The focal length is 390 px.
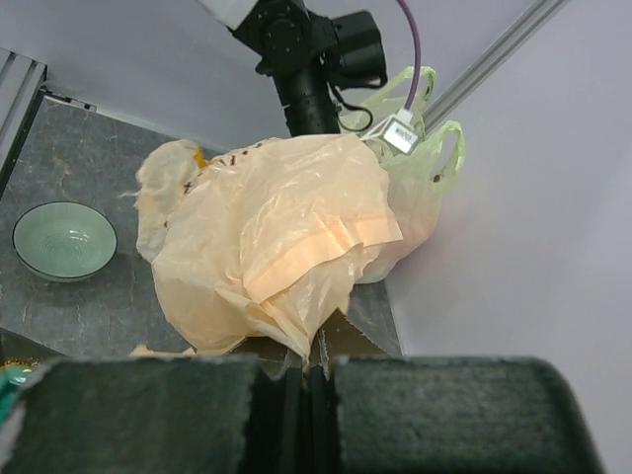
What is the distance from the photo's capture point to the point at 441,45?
0.741 metres

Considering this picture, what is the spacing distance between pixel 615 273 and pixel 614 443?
0.734ft

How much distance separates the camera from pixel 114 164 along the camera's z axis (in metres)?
0.647

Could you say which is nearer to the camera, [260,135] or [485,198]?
[485,198]

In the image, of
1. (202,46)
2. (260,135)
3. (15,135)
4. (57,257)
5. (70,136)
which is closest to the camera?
(57,257)

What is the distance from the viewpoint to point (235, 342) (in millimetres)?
98

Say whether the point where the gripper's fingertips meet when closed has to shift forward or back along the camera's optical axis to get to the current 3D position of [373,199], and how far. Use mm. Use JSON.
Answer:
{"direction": "back", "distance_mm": 28}

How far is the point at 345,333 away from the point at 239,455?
0.208 ft

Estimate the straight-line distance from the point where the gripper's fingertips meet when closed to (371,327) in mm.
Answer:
660

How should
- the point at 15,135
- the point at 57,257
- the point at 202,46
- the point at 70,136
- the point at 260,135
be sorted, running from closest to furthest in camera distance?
1. the point at 57,257
2. the point at 15,135
3. the point at 70,136
4. the point at 202,46
5. the point at 260,135

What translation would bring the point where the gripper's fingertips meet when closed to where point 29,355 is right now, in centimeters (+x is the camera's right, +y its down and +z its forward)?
(-31.7, 11.1, 27.8)

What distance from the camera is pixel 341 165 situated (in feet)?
0.420

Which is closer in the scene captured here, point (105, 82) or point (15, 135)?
point (15, 135)

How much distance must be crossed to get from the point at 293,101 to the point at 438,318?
0.541 metres

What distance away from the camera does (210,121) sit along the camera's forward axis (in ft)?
2.691

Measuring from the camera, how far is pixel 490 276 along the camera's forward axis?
2.267ft

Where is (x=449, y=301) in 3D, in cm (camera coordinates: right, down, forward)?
(26.5, 12.4, 75.2)

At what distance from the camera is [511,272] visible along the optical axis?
661 millimetres

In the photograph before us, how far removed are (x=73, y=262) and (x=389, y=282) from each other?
61.9cm

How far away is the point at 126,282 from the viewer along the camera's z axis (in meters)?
0.552

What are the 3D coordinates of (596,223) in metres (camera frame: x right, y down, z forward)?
(0.418, -0.021, 0.565)

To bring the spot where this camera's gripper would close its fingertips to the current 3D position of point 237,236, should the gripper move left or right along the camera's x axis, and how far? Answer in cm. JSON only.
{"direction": "left", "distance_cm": 2.0}

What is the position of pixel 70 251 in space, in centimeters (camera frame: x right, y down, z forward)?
(-31.9, 1.7, 50.1)

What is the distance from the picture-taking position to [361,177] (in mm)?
126

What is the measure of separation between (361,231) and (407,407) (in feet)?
0.268

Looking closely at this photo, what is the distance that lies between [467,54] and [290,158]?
782 mm

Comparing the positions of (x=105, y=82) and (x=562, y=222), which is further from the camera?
(x=105, y=82)
